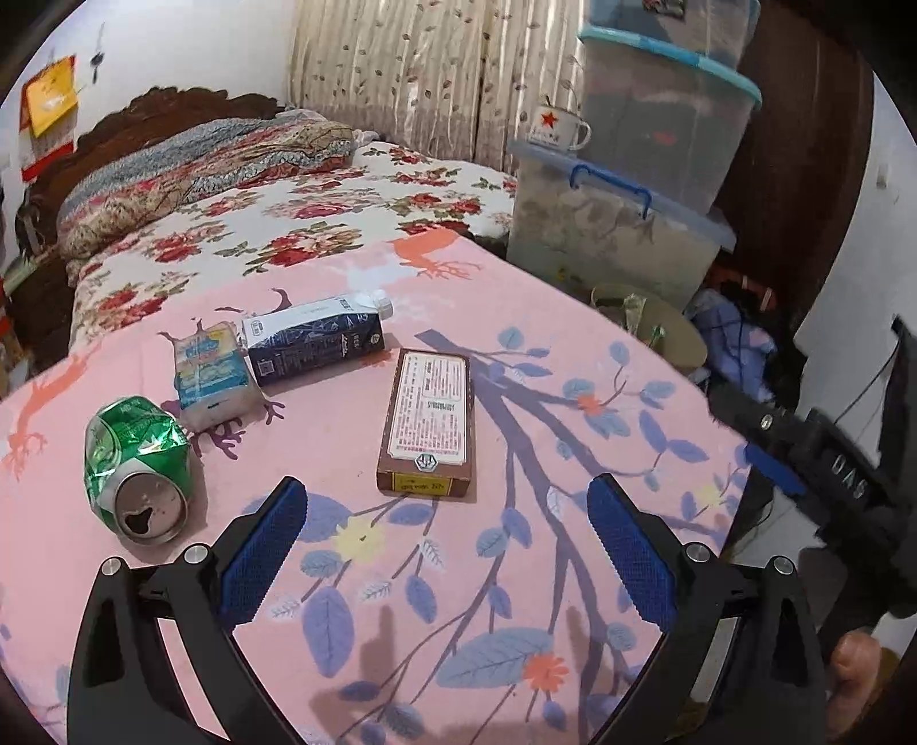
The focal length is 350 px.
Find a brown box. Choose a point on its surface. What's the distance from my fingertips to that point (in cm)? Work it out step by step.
Where the fingertips would meet: at (449, 477), depth ~ 13.1 cm
Brown box: at (428, 440), depth ~ 22.8 cm
Forward = object depth - fingertip depth = 22.8 - 13.1 = 9.7 cm
Right of the fingertips ~ -1.4 cm
Down from the fingertips ~ 0.2 cm
Total distance = sqrt(forward**2 + right**2 + down**2) = sqrt(9.7**2 + (-1.4)**2 + 0.2**2) = 9.8 cm
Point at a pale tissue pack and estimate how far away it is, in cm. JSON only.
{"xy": [215, 384], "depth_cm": 22.3}
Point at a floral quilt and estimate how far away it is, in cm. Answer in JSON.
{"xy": [396, 192], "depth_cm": 98.5}
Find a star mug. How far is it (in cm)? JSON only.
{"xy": [555, 128], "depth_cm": 50.3}
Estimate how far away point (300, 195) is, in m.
0.93
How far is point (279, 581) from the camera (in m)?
0.17
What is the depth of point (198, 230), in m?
0.72
